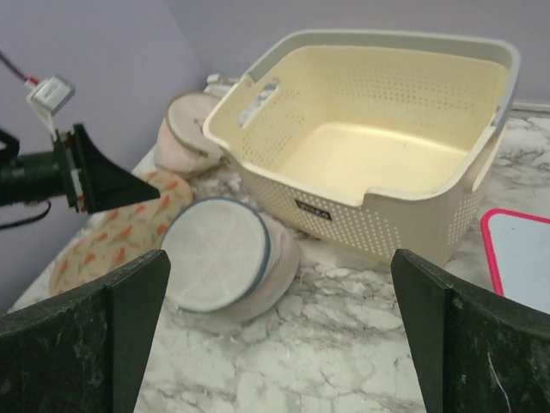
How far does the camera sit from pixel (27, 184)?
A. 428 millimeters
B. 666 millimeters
A
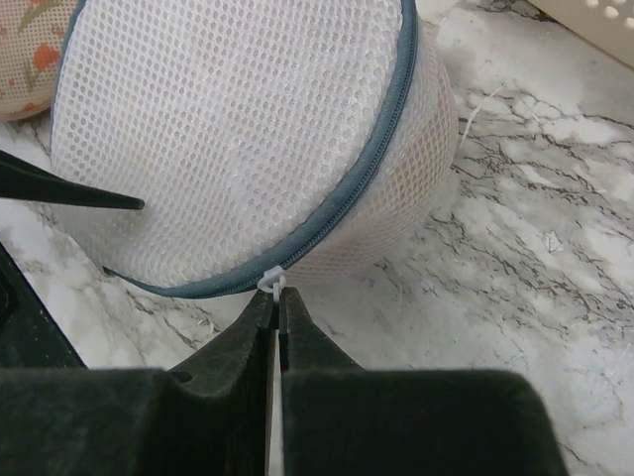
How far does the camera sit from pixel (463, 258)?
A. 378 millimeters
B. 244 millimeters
B
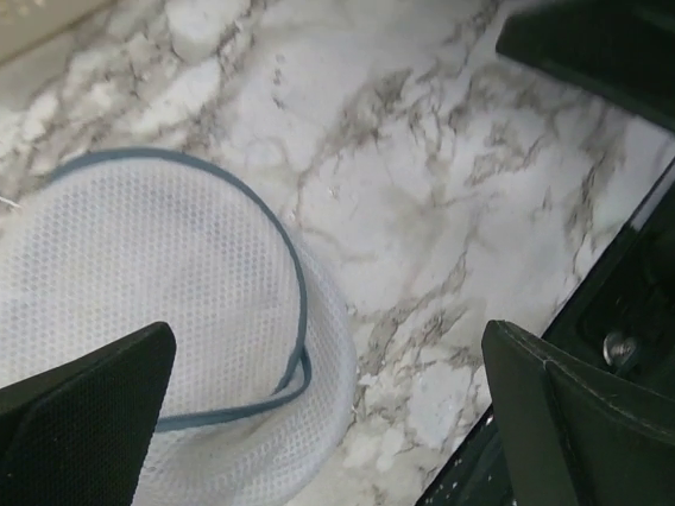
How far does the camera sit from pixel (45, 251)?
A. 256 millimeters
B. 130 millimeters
A
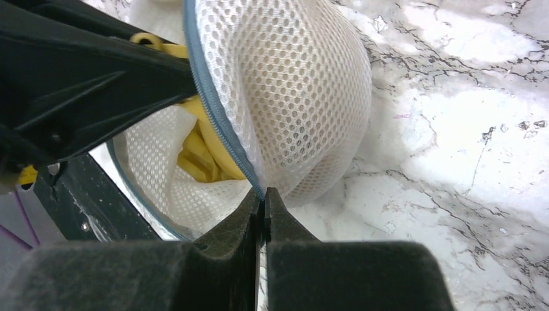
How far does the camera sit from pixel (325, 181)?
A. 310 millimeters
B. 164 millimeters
B
